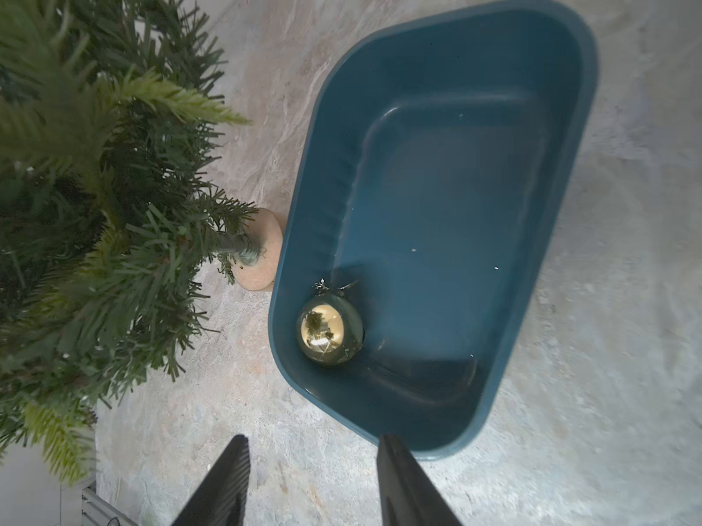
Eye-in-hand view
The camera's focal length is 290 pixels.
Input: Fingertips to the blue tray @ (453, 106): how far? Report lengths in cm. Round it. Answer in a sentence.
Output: Measured from the fingertips, the blue tray @ (453, 106) is 24 cm away.
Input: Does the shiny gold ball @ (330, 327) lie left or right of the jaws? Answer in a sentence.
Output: With the gripper as reference, the shiny gold ball @ (330, 327) sits to the right.
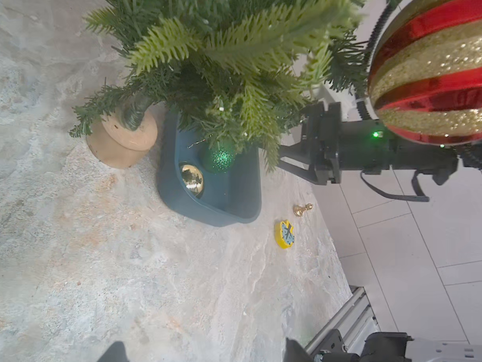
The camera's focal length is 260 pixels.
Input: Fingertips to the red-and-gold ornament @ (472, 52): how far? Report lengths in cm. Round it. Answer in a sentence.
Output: Measured from the fingertips, the red-and-gold ornament @ (472, 52) is 18 cm away.
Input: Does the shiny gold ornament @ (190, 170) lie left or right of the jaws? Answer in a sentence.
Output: With the gripper as reference, the shiny gold ornament @ (190, 170) sits to the left.
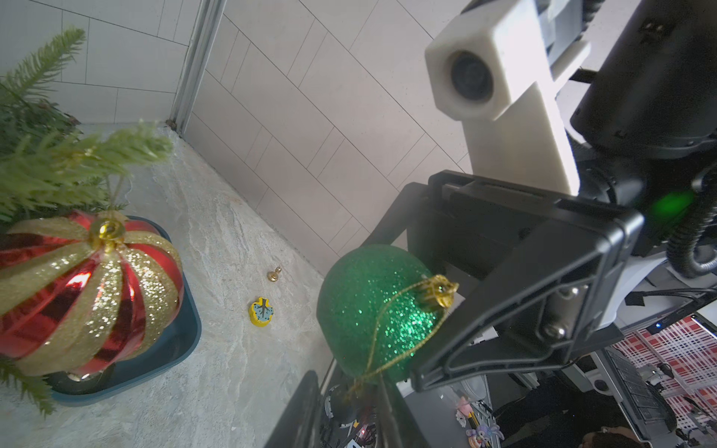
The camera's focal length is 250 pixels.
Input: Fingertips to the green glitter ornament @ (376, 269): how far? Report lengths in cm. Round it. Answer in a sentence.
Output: Measured from the fingertips, the green glitter ornament @ (376, 269) is 4 cm away.
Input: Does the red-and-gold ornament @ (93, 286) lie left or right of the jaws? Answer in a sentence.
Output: With the gripper as reference, the red-and-gold ornament @ (93, 286) sits to the left.
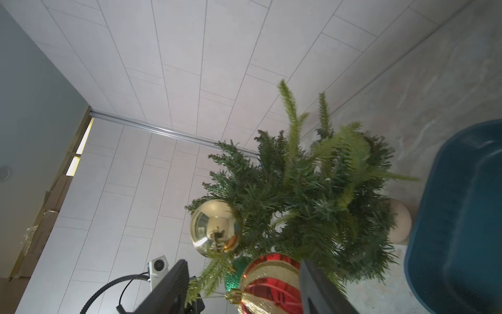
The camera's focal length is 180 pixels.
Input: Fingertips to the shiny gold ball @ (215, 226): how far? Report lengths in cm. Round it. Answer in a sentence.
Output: Measured from the fingertips, the shiny gold ball @ (215, 226) is 9 cm away.
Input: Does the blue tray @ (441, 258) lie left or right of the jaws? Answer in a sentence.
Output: With the gripper as reference, the blue tray @ (441, 258) sits to the right.
